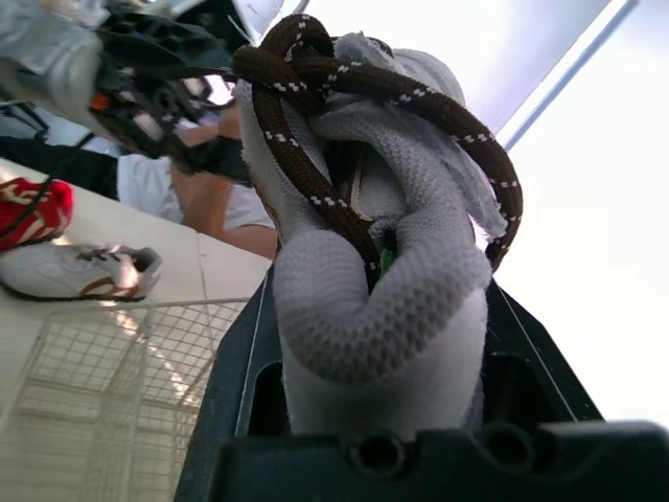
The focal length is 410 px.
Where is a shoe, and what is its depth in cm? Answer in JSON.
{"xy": [40, 272], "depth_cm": 42.0}
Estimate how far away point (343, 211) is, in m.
0.068
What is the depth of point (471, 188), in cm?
6.9
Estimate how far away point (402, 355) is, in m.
0.062
